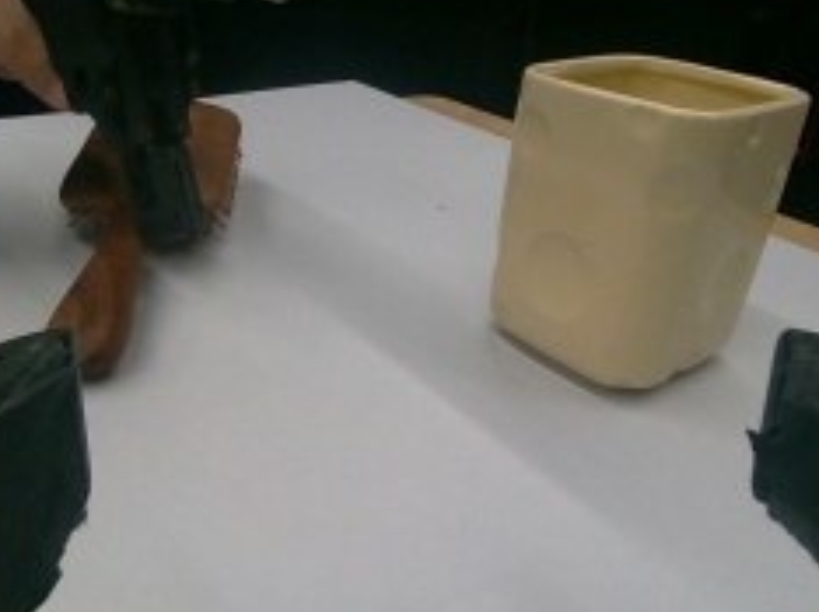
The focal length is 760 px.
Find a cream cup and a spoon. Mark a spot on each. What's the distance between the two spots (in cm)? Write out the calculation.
Cream cup: at (642, 215), depth ≈ 25.1 cm
Spoon: at (113, 274), depth ≈ 30.3 cm
Offset in the image plane ≈ 19.2 cm
Depth offset = 30.3 - 25.1 = 5.2 cm
Distance = sqrt(offset in the image plane^2 + depth offset^2) = sqrt(19.2^2 + 5.2^2) = 19.9 cm
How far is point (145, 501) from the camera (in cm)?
23.1
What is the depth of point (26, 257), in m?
0.374
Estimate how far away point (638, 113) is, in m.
0.240
